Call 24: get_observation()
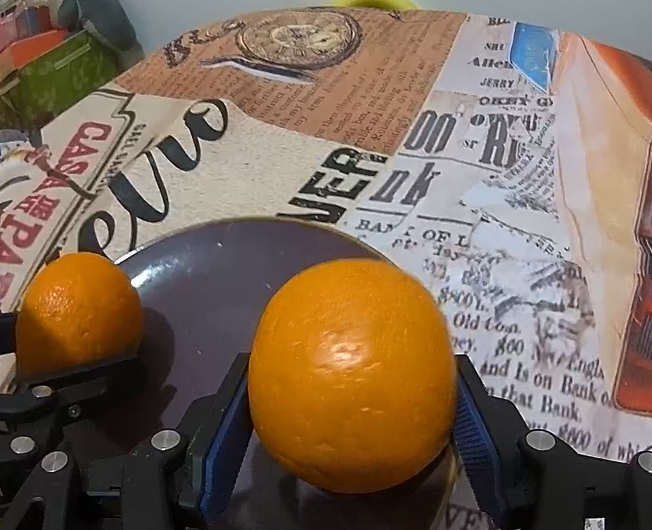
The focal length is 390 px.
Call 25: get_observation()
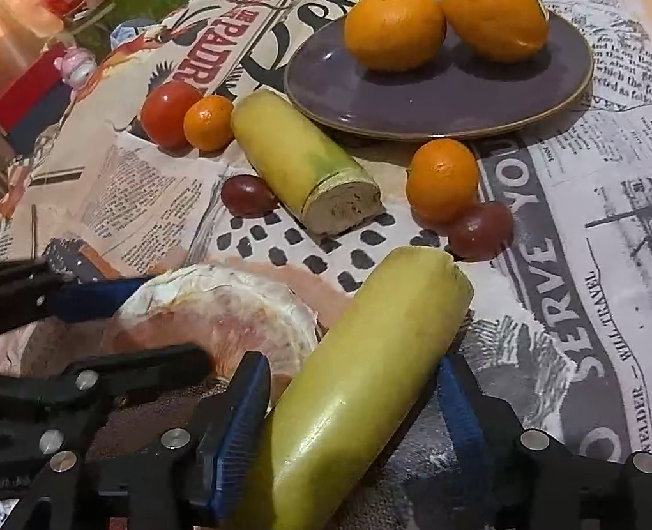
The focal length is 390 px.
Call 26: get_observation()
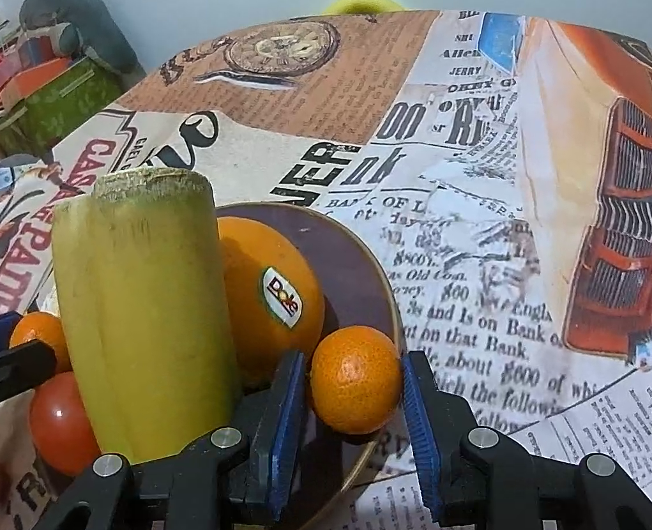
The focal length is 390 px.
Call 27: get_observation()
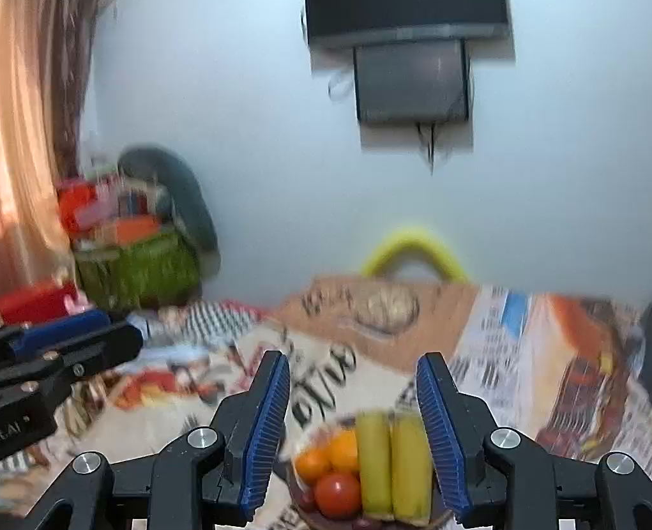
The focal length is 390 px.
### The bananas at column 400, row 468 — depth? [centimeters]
32.3 cm

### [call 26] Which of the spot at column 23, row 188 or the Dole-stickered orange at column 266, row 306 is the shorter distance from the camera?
the Dole-stickered orange at column 266, row 306

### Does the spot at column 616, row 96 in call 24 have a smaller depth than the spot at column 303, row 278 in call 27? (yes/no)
yes

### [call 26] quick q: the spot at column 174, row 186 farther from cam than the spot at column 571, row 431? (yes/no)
no

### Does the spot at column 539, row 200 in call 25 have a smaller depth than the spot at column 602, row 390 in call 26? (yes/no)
no

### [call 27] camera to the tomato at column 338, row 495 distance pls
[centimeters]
33.3 cm

